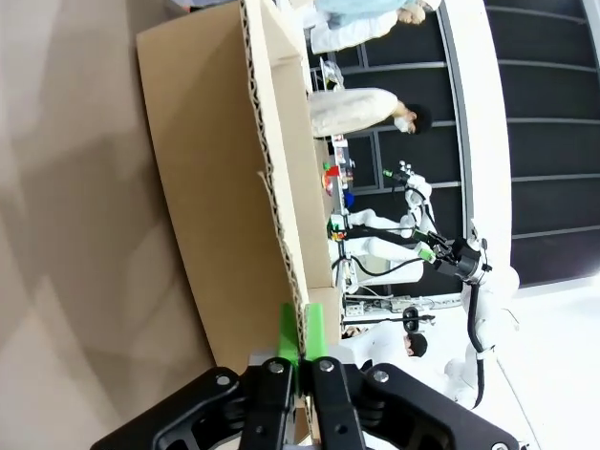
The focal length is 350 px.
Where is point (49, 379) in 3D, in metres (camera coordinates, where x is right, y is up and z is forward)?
(-0.126, -0.077, 0.128)

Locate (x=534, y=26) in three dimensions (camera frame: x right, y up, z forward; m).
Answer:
(3.432, 2.930, 3.636)

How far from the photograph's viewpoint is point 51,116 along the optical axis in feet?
0.484

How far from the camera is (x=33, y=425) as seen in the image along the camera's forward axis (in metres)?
0.109

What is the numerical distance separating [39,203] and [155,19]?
203 mm

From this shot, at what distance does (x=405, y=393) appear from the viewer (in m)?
0.093

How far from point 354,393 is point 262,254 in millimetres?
141

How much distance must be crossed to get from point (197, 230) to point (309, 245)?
168mm

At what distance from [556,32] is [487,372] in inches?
212.05

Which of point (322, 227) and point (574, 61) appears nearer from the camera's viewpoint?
point (322, 227)

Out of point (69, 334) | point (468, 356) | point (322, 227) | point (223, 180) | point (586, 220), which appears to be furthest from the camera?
point (586, 220)

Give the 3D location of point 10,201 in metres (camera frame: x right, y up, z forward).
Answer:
(-0.135, 0.012, 0.122)

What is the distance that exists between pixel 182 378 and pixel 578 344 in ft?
16.868

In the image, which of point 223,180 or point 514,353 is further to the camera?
point 514,353

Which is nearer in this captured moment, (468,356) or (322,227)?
(322,227)

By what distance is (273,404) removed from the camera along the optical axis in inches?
3.53

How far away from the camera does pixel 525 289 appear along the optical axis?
4.790 metres

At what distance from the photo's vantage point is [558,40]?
3605mm

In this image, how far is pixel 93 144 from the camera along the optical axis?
0.602 ft

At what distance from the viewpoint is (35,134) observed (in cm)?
13.8

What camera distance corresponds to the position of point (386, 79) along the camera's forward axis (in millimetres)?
4471

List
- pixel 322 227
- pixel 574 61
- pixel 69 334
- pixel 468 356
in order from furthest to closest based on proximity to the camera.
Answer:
pixel 574 61
pixel 468 356
pixel 322 227
pixel 69 334

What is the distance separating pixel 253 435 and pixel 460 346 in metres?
4.993
